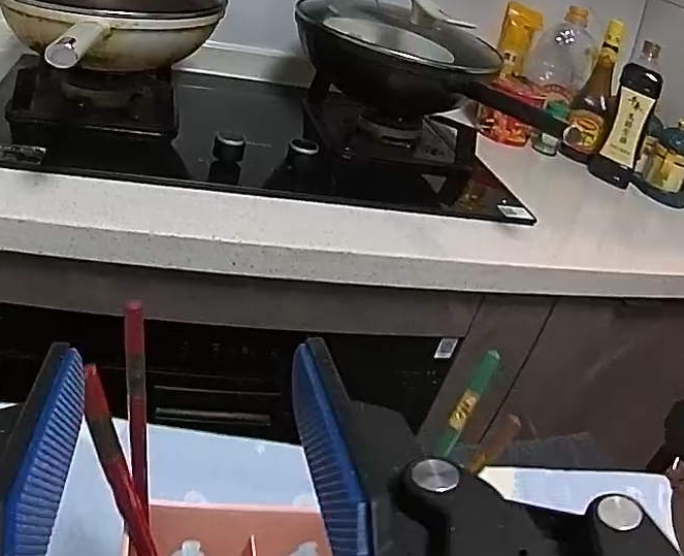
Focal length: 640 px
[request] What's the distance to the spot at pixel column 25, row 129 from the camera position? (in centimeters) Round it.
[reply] 70 centimeters or so.
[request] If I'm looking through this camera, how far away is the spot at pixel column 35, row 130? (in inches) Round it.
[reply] Roughly 28 inches from the viewpoint.
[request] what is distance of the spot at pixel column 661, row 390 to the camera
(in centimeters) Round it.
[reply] It's about 104 centimeters away.
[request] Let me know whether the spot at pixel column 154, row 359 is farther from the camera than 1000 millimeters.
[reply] No.
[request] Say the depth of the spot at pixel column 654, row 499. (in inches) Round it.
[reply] 21 inches, roughly.
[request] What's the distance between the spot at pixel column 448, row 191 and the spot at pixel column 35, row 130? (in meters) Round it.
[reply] Roughly 0.55 meters in a straight line.
